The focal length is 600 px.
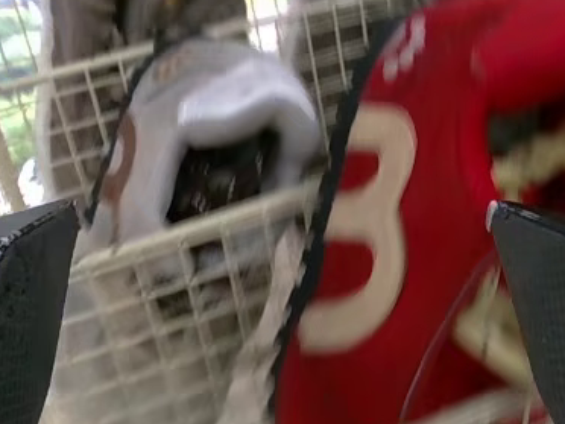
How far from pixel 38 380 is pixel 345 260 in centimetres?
8.2

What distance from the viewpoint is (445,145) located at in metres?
0.126

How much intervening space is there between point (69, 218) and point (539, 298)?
0.074 m

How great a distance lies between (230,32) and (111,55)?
4.6 cm

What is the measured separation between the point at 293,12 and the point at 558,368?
16.4cm

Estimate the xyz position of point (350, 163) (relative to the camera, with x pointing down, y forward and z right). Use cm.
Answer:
(-1.2, 14.4, 1.6)

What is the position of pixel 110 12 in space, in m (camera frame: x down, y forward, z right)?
(-0.064, 0.186, -0.056)

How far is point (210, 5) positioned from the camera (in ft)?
0.672

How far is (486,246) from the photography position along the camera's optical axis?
4.73 inches

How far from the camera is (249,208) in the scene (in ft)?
0.538

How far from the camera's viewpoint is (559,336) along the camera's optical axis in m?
0.088

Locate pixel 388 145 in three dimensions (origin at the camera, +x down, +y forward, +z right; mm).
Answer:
(-15, 137, 24)

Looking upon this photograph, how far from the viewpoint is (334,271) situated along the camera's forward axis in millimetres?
148

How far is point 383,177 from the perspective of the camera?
0.138 m

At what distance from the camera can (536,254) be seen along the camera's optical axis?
94mm

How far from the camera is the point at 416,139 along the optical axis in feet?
0.431
